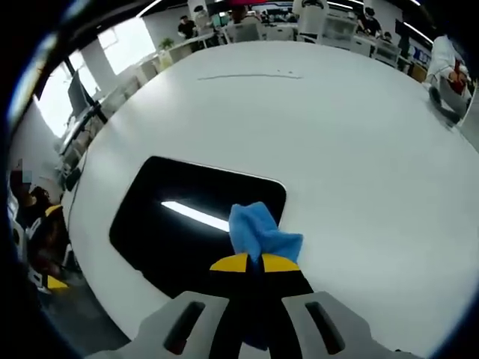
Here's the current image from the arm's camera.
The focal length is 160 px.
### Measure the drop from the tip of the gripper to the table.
I'd estimate 16 millimeters.

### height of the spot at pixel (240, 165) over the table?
It's 0 millimeters up.

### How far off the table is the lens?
It's 154 millimeters up.

